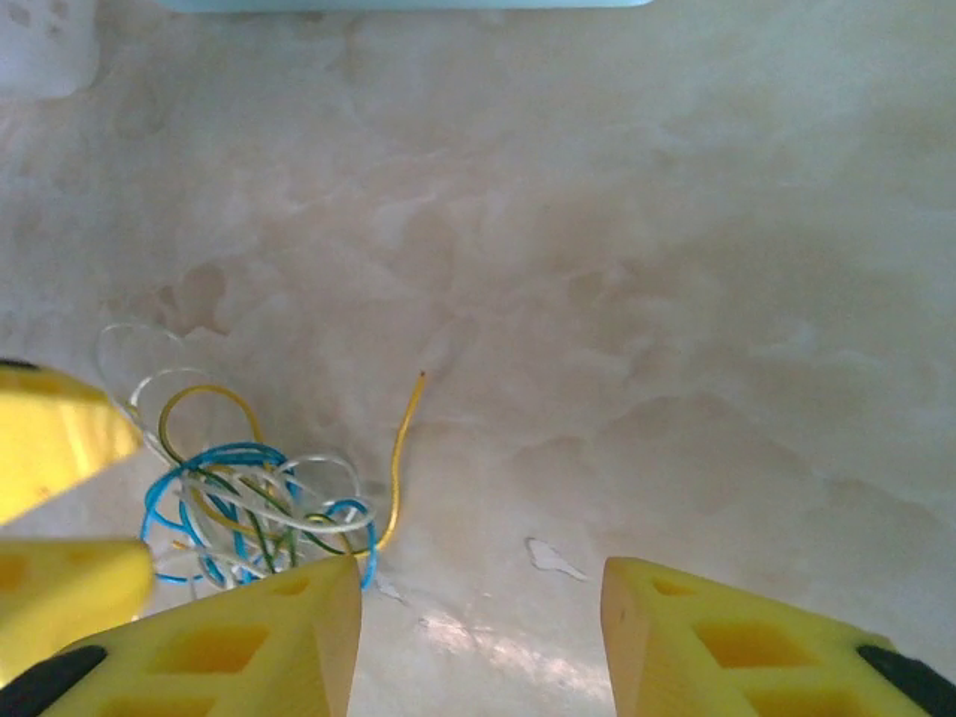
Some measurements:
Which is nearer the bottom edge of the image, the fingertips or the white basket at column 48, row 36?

The fingertips are closer to the bottom edge than the white basket at column 48, row 36.

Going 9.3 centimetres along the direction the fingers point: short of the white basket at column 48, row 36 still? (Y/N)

Y

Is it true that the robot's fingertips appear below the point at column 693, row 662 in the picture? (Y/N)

N.

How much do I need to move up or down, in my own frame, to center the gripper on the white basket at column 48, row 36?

8.9 centimetres up in the tool frame.

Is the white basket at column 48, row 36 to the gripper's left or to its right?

For the white basket at column 48, row 36, it's left.

